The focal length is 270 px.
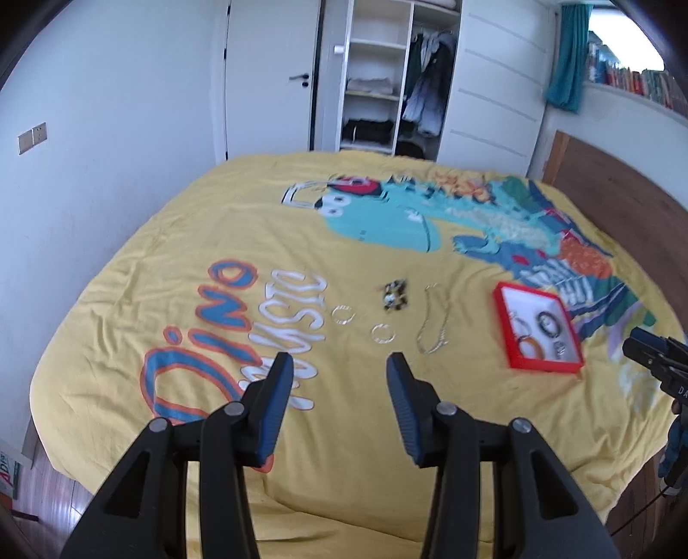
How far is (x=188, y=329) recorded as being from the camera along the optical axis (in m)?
0.389

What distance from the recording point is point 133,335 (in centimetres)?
36.4

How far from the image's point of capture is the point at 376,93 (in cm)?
132.6

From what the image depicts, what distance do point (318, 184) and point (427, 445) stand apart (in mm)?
929

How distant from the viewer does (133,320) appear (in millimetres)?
388

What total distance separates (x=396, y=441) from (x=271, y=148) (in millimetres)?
2267

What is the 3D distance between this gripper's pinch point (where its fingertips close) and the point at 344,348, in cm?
28.4

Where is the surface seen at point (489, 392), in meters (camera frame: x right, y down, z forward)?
(0.244, 0.169, 0.359)

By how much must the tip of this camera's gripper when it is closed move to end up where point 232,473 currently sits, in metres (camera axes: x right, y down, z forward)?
(-0.027, 0.011, -0.081)

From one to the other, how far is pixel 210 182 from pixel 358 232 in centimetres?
70.1

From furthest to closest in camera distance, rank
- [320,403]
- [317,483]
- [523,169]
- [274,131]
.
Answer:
[274,131] → [523,169] → [320,403] → [317,483]

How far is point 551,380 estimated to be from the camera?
1.205 feet

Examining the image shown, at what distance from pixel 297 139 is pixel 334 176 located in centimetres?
122.5

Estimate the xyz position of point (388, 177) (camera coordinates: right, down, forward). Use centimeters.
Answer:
(18.9, -44.5, 97.2)

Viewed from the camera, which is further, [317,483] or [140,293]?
[140,293]

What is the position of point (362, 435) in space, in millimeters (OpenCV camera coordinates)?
(28, 188, 302)

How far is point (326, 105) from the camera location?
5.575 ft

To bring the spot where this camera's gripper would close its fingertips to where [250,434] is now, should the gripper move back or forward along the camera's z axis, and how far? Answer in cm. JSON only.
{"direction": "back", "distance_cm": 6.2}

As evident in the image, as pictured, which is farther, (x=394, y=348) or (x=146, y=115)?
(x=146, y=115)

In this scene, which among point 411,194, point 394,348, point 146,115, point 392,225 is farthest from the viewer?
point 146,115

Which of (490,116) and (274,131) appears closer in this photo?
(490,116)

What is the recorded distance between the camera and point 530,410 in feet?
1.073

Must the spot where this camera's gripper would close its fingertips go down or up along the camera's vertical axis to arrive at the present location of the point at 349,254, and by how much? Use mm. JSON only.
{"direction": "up", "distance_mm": 113}

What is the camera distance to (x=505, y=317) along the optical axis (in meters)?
0.458

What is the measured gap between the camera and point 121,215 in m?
1.089

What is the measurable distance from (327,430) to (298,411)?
45mm

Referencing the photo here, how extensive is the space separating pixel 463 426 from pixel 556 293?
73.1 centimetres
